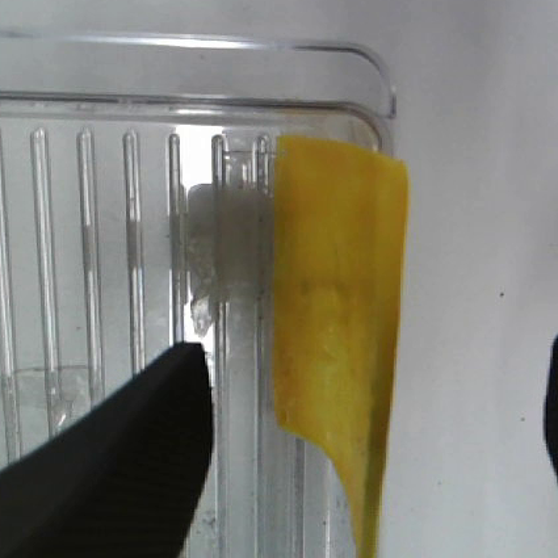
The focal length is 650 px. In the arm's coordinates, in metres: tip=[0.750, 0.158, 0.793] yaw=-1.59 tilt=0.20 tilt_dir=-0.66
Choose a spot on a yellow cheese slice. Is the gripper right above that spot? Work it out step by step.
Yellow cheese slice: pixel (340, 193)
Spot straight below the gripper: (356, 319)
Error right in the picture ≈ -0.004 m
Error up in the picture ≈ 0.031 m
Picture right, in the arm's axes = (cos(yaw), sin(yaw)) = (cos(-1.59), sin(-1.59)) = (-0.019, -1.000)
Picture up, in the arm's axes = (-sin(yaw), cos(yaw)) = (1.000, -0.019)
Move = error right * picture right + error up * picture up = -0.004 * (-0.019, -1.000) + 0.031 * (1.000, -0.019) = (0.031, 0.003) m
Target = tip + move = (0.750, 0.158) + (0.031, 0.003) = (0.781, 0.161) m
Distance to move = sqrt(0.031^2 + 0.003^2) = 0.031 m
Lined up (within 0.02 m)? 0.031 >= 0.02, so no
